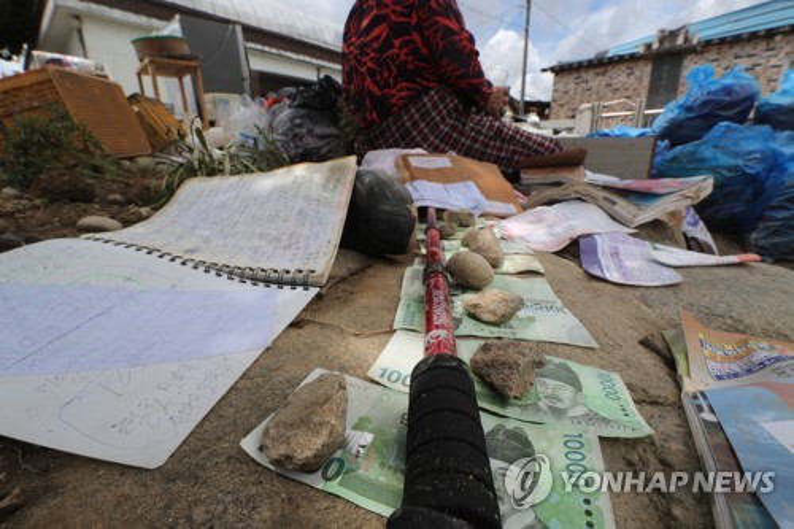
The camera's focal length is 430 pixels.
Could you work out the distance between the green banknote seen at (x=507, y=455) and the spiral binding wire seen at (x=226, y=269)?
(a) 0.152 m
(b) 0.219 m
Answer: (b) 0.219 m
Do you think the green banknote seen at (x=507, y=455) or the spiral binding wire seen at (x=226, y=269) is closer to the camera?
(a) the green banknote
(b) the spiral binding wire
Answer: (a) the green banknote
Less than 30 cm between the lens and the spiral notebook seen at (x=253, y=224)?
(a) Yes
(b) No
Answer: (b) No
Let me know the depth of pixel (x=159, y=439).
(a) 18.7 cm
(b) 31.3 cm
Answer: (a) 18.7 cm
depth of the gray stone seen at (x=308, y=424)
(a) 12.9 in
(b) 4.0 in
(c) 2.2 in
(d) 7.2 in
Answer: (d) 7.2 in
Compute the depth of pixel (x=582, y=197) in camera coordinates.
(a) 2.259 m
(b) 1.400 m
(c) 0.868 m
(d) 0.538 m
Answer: (d) 0.538 m
